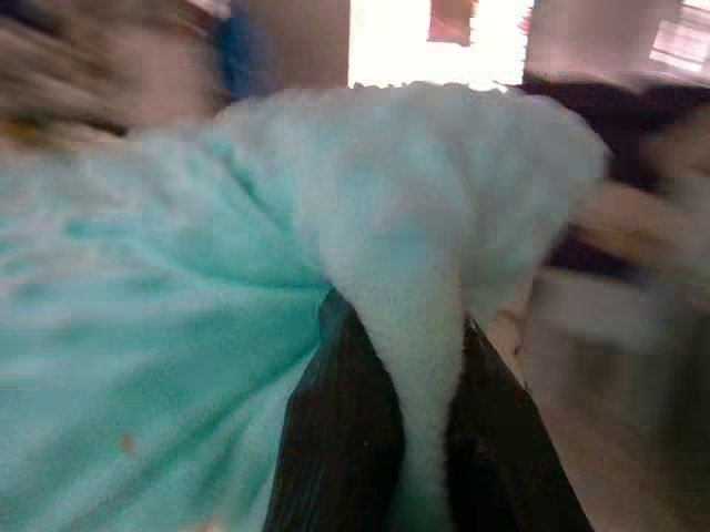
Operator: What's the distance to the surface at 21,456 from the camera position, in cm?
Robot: 8.9
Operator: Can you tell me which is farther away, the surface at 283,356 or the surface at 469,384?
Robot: surface at 283,356
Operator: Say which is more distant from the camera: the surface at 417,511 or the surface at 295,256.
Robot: surface at 295,256
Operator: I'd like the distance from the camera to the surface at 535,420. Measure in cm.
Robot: 6.2
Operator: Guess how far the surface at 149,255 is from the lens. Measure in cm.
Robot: 11.5
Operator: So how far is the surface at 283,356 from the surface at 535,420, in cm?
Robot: 5.4
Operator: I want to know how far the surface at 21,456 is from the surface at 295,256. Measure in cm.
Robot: 6.6
